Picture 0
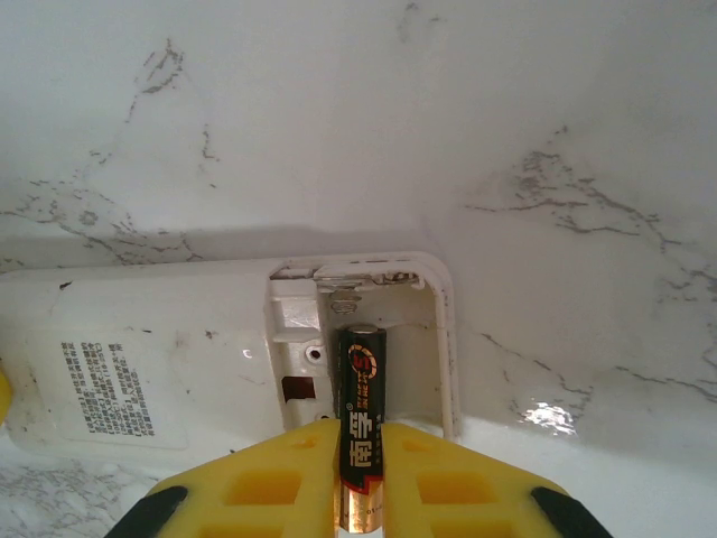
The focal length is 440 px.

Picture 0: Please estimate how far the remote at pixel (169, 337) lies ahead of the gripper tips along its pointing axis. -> approximately 1.3 cm
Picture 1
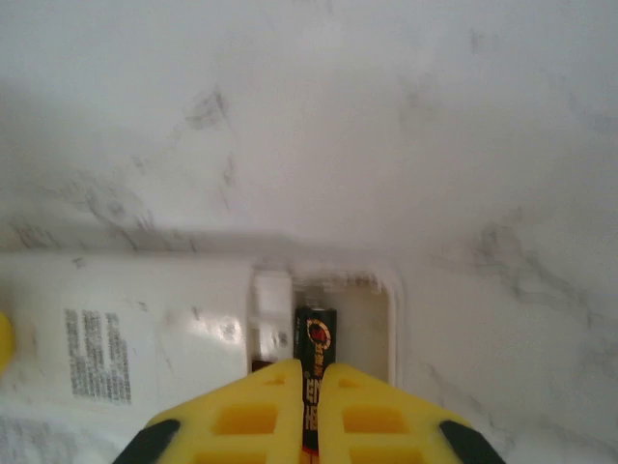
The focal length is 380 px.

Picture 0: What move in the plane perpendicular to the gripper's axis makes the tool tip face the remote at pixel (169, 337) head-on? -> left 4.3 cm, up 1.7 cm
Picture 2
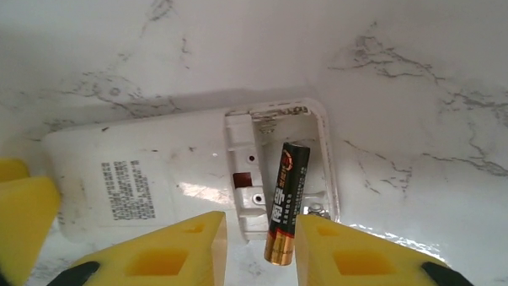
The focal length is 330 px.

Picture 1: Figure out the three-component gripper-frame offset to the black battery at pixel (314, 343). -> right 0.1 cm, up 0.7 cm, forward 0.6 cm
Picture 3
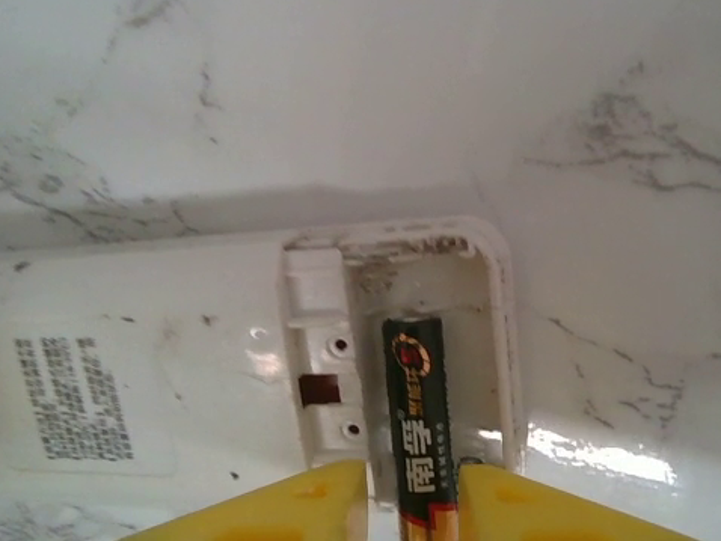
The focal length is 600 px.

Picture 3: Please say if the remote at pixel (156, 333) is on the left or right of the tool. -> left
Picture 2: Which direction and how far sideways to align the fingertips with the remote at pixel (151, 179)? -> left 4.4 cm
